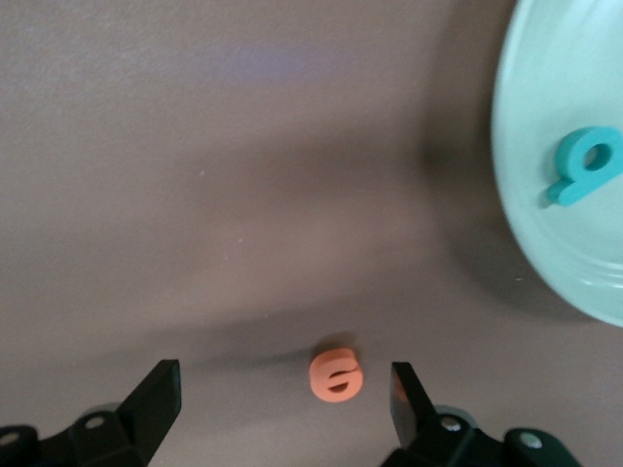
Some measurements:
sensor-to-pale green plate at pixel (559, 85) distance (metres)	0.15
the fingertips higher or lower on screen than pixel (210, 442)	higher
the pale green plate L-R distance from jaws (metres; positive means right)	+0.11
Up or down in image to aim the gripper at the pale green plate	up
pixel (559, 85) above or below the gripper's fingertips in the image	above
